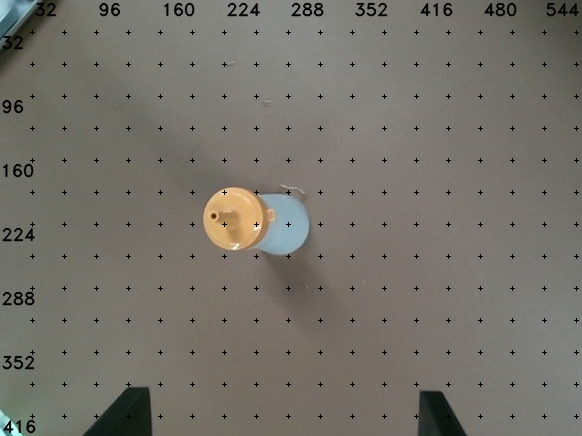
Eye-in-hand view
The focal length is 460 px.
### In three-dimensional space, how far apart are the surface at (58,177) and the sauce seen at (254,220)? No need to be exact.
362 millimeters

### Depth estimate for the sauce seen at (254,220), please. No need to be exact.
377 millimeters

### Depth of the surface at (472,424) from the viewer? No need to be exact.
481 millimeters

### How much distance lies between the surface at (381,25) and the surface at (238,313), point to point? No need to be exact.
374 millimeters

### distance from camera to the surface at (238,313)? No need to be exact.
547 millimeters

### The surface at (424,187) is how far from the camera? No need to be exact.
504 millimeters

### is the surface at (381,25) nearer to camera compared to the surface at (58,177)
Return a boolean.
true

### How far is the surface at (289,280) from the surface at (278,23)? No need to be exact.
306 millimeters

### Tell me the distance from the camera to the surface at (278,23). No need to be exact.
552 millimeters

